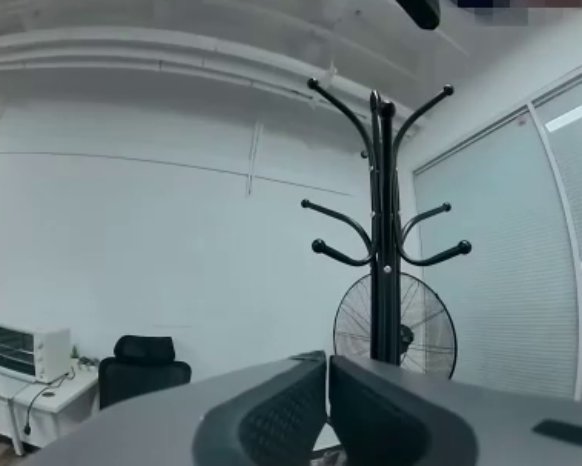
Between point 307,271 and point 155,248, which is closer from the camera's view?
point 155,248

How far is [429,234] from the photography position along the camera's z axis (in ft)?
5.272

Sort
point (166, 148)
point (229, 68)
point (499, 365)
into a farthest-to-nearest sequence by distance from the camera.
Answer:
point (166, 148) → point (229, 68) → point (499, 365)

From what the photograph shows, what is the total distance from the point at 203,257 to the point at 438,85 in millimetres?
2360

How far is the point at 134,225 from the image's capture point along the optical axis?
140.7 cm

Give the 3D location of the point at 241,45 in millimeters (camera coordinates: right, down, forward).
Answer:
(-339, -1175, 1252)

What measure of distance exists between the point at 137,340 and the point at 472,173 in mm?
2403

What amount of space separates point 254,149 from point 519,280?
2008 millimetres

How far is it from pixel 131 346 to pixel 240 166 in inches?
54.69

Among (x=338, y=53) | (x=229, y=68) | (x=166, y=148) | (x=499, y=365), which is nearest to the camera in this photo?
(x=499, y=365)

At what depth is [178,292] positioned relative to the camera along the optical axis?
138.8cm

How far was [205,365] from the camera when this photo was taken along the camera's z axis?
1.303 meters

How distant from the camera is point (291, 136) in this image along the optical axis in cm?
193.0

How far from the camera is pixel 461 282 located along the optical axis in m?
1.272

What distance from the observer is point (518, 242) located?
94.2 centimetres

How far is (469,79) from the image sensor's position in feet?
4.301

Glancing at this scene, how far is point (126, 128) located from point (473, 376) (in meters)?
2.972

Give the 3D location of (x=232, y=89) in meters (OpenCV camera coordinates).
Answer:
(-0.537, -1.256, 1.885)

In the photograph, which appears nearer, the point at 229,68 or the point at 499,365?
the point at 499,365

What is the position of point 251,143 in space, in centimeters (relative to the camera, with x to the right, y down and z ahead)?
(-32.5, -70.8, 180.2)

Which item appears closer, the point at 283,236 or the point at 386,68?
the point at 283,236

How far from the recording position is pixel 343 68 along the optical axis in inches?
79.29

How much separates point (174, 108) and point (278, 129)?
0.869 metres
